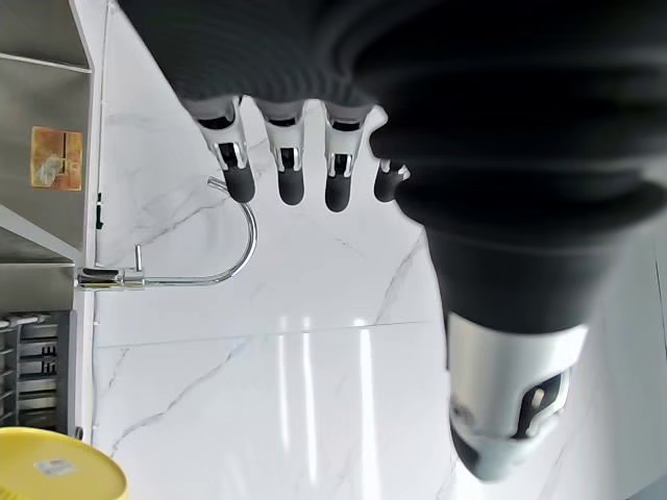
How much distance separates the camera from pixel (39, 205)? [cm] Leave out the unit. 55.8
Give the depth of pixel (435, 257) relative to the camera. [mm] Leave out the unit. 63
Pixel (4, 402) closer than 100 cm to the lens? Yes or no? yes
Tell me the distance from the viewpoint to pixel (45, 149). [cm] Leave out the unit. 57.2
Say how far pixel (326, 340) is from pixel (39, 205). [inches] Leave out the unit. 26.0
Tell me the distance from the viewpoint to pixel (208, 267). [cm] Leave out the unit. 77.1
